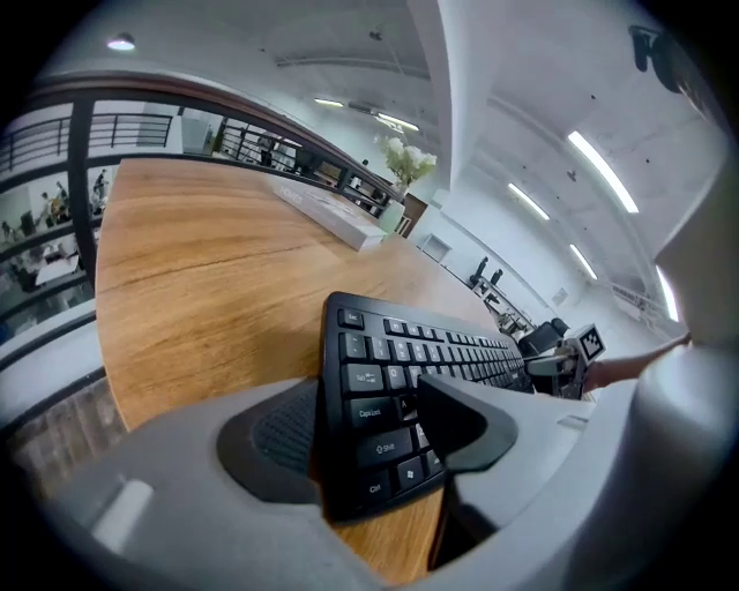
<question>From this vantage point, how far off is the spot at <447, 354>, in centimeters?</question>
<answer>12.9 cm</answer>
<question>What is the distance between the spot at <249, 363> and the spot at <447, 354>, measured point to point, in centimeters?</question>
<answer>14.3 cm</answer>
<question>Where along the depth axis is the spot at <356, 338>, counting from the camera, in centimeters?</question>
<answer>11.7 cm</answer>
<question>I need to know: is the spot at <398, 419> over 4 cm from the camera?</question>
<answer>yes</answer>
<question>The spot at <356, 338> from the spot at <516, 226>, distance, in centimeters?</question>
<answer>608.2 cm</answer>
